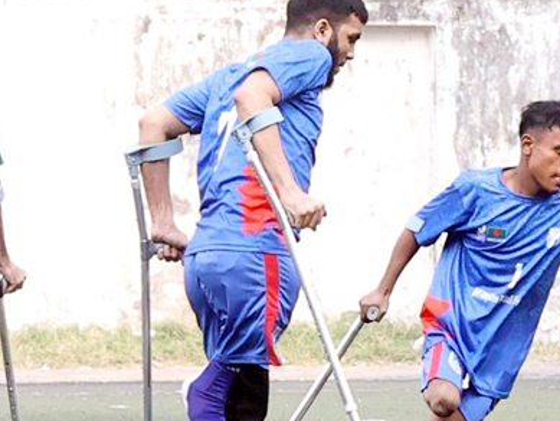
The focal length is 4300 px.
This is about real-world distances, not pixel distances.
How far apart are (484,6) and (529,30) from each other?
376 millimetres

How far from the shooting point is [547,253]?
45.2 feet

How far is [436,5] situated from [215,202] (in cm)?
1778

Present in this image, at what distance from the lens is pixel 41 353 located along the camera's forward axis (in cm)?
2973

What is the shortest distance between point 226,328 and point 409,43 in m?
18.3

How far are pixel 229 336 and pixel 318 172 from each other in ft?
58.6

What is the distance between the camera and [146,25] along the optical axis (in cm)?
3027

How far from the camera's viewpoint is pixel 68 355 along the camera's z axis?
29.7 meters

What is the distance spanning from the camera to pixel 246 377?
13.1 metres

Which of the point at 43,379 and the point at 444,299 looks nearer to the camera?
the point at 444,299

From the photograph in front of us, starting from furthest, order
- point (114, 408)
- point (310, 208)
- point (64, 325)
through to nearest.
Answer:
point (64, 325) → point (114, 408) → point (310, 208)

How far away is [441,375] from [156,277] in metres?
16.7

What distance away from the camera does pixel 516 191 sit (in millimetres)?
13965

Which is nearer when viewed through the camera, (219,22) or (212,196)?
(212,196)

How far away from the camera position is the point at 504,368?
13.7 m

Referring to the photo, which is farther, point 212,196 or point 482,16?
point 482,16

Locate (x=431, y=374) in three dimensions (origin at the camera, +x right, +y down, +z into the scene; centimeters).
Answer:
(48, 51, 1354)

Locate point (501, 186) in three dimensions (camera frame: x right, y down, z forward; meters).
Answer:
(0.72, -0.08, 13.94)

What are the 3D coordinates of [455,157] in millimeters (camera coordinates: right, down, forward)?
(1260, -377, 30834)

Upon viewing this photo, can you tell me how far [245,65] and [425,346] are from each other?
1.14 m

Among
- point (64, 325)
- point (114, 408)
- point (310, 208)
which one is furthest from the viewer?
point (64, 325)

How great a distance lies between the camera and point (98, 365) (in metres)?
29.5

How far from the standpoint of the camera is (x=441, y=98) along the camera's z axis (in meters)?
30.8
